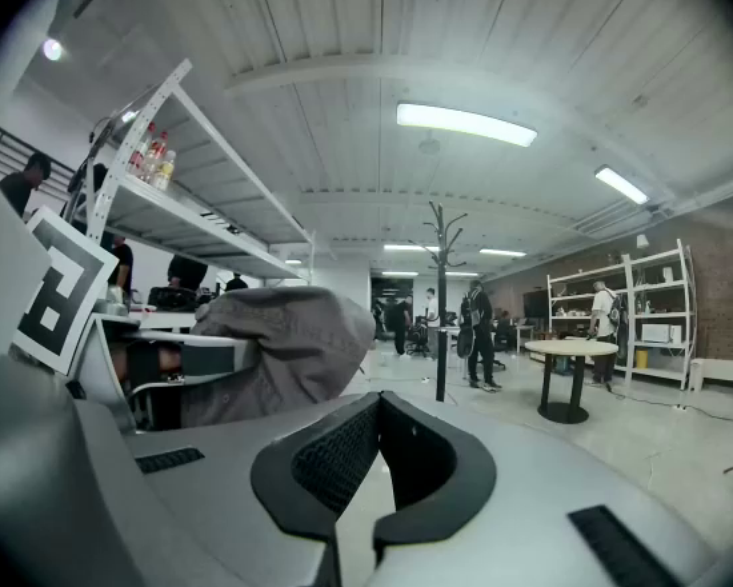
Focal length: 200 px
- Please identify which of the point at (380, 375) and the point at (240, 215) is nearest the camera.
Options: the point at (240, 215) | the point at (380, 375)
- the point at (240, 215)
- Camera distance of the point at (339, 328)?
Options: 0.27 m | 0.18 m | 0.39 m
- 0.18 m
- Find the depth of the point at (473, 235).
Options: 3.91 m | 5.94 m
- 3.91 m
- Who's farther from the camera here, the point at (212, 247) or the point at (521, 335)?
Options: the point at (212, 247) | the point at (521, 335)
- the point at (521, 335)
